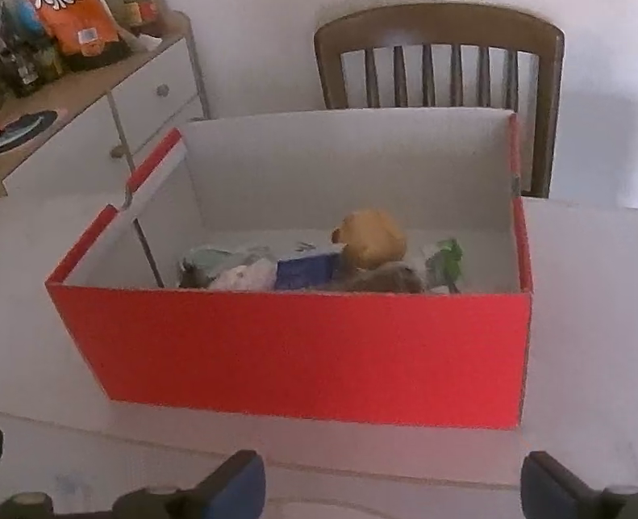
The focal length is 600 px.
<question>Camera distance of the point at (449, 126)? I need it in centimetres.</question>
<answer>The point at (449, 126) sits about 44.2 cm away.</answer>
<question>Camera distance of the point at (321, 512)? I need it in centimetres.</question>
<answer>The point at (321, 512) sits about 31.2 cm away.</answer>
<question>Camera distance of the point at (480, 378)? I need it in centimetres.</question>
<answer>The point at (480, 378) sits about 30.6 cm away.</answer>
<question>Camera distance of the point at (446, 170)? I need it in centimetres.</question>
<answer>The point at (446, 170) sits about 46.5 cm away.</answer>
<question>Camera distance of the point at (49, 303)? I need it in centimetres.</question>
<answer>The point at (49, 303) sits about 51.8 cm away.</answer>
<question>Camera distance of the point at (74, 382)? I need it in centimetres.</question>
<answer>The point at (74, 382) sits about 42.8 cm away.</answer>
